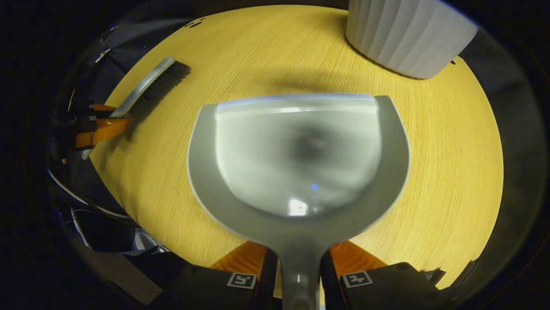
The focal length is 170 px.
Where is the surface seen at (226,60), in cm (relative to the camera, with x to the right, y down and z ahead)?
(-8.5, -17.7, 22.7)

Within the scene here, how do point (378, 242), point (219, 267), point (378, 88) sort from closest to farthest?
point (219, 267) < point (378, 242) < point (378, 88)

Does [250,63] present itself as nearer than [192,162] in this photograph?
No

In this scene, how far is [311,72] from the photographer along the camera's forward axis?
0.200 meters

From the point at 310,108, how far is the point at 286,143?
0.157 feet

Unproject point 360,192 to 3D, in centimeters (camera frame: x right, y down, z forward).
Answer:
(8.1, 4.0, 13.9)

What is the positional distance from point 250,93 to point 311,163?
0.127 metres

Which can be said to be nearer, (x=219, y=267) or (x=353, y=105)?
(x=219, y=267)

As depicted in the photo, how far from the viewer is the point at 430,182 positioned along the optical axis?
0.435ft

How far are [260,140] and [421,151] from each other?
194 millimetres

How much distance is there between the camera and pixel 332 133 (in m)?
0.156

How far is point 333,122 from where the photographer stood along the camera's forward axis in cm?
15.8

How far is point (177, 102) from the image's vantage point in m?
0.213

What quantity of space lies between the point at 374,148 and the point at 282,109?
105mm

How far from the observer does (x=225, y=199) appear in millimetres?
146

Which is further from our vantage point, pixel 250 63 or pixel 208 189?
pixel 250 63

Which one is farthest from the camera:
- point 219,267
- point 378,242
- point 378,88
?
point 378,88

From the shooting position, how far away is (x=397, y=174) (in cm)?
11.5

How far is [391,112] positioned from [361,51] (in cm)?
15.9

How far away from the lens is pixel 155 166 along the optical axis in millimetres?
189

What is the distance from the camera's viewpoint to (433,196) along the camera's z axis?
12.7cm

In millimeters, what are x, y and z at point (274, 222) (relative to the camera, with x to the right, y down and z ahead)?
(-2, 67, 138)

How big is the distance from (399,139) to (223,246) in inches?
8.69
